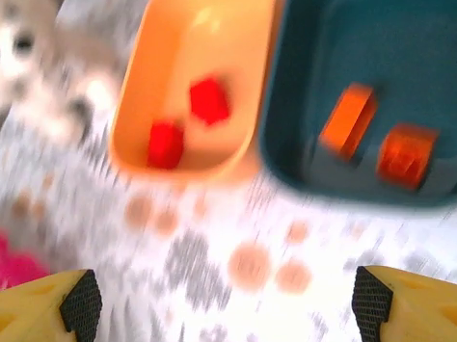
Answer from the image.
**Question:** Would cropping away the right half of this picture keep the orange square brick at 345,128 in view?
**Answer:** no

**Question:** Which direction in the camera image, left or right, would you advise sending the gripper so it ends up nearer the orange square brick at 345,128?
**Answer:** right

